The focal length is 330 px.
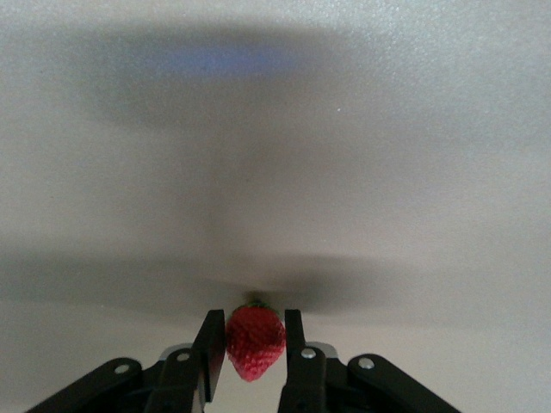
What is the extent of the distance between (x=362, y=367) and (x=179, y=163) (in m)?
0.104

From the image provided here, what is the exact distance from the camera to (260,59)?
4.80 inches

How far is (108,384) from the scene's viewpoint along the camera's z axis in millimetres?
101

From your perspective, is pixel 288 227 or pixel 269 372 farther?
pixel 269 372

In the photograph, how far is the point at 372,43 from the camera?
11.8 cm

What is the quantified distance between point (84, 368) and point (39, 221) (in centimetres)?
10.1

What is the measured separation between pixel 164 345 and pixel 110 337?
31 millimetres

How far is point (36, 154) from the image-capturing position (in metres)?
0.141

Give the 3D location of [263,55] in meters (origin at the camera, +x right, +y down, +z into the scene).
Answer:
(-0.005, -0.056, 0.121)

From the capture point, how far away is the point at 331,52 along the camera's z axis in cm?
12.0

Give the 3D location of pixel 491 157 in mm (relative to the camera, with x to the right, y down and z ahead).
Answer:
(86, -21, 133)

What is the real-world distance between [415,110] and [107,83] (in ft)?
0.391

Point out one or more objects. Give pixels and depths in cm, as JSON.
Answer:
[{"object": "strawberry", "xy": [254, 340], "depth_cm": 14.9}]

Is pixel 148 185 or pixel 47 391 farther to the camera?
pixel 47 391

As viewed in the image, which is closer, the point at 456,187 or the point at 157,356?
the point at 456,187

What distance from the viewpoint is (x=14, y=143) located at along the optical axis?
0.140m

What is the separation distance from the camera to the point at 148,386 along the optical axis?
0.356 ft

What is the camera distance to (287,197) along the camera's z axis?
145 mm
